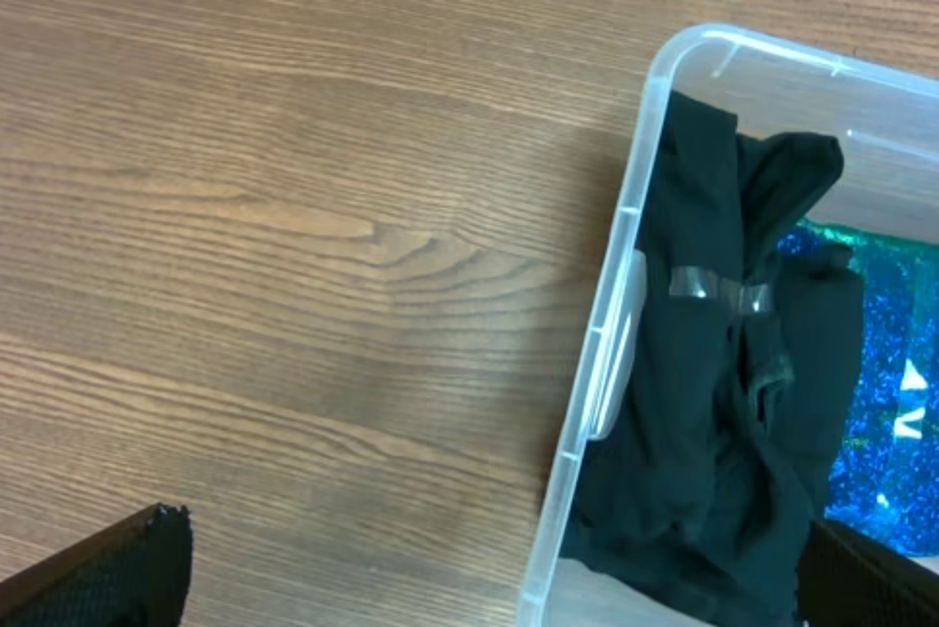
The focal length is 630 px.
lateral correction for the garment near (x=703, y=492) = right
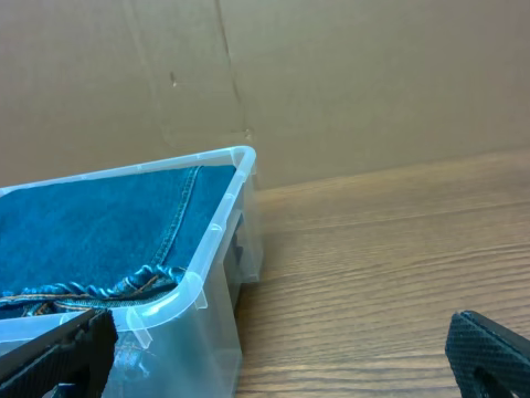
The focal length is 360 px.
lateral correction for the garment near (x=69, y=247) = left
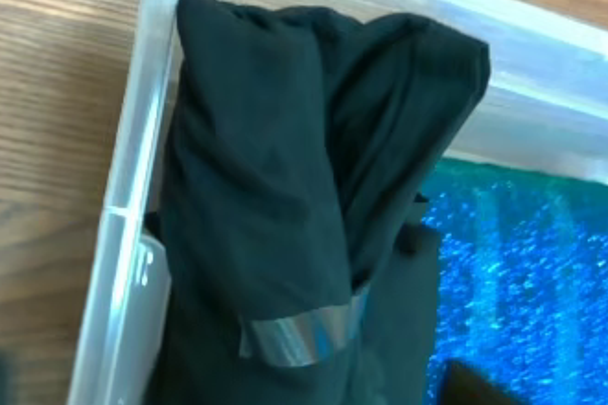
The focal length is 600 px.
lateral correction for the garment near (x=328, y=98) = right
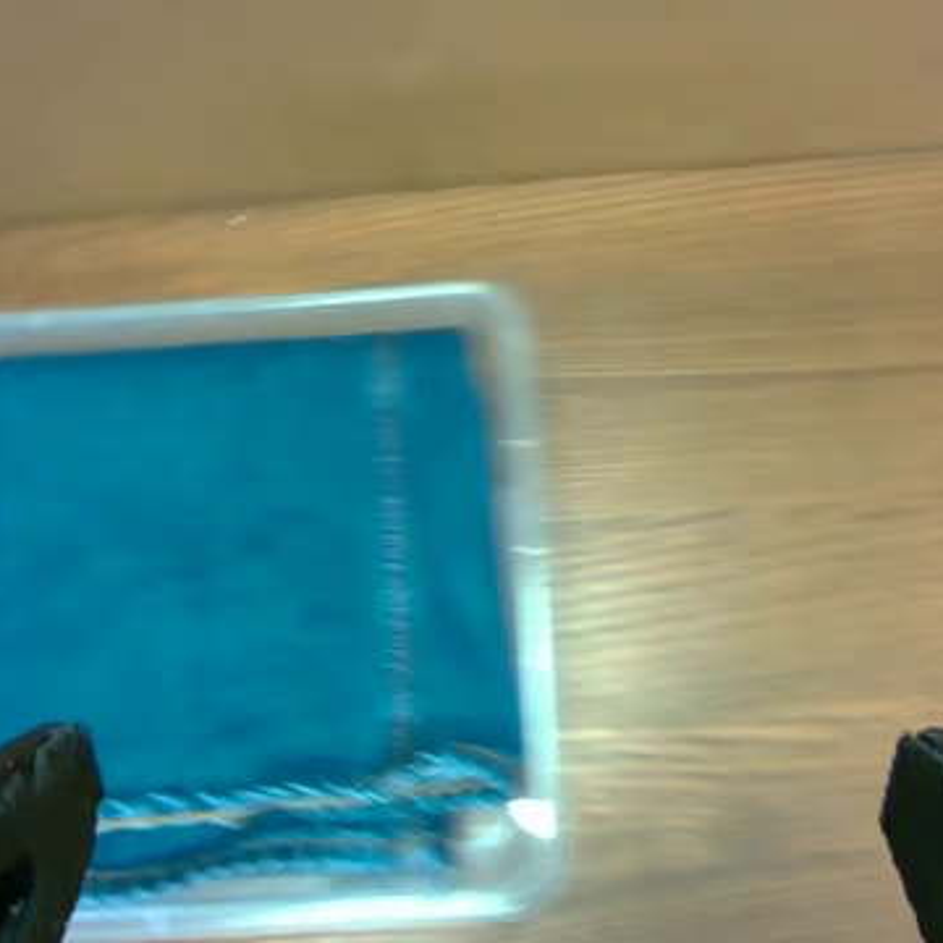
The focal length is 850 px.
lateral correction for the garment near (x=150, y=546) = left
